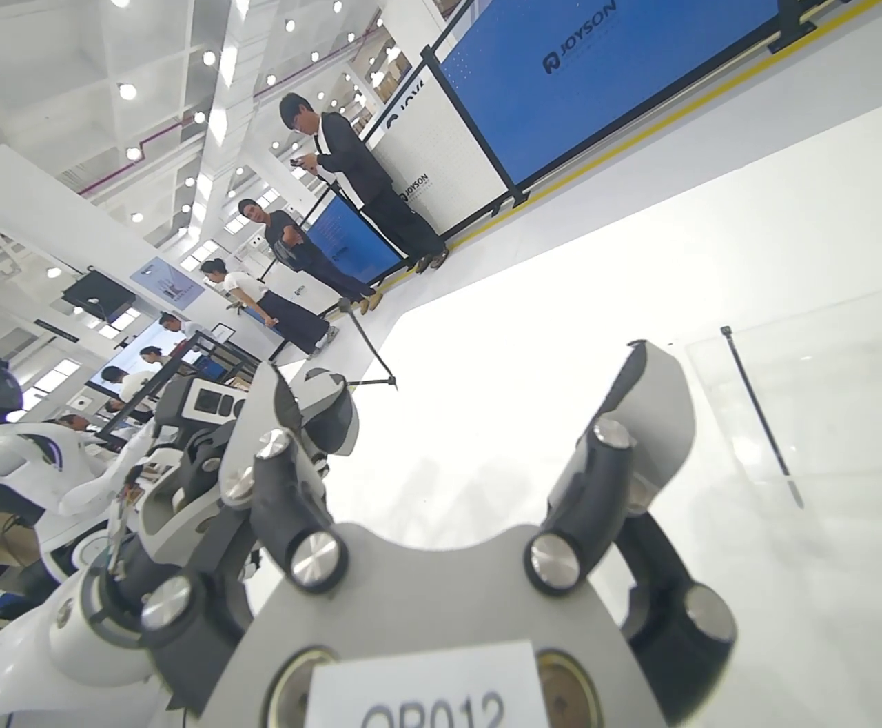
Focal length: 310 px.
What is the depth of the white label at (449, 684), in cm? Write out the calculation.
Physical size ≈ 3.2 cm
Edge pixels: (311, 684), (539, 684)
Apparent size = 539 - 311 = 228 px
Depth = focal length × physical size / apparent size = 310 × 3.2 / 228 = 4.4 cm
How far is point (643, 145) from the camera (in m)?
1.680
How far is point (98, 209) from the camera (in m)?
3.615
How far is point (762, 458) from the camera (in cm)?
18.3
